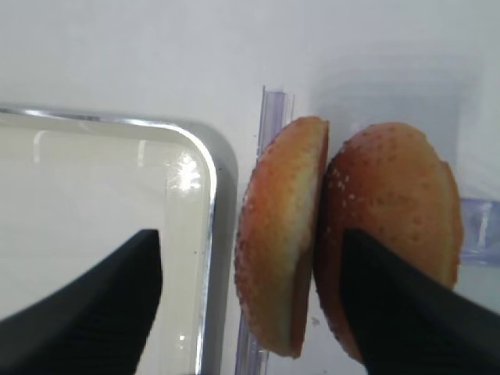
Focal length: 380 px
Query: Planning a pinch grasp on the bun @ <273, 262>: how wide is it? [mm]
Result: 26 millimetres
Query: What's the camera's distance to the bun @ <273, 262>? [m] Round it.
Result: 0.11 metres
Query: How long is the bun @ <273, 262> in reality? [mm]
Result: 79 millimetres
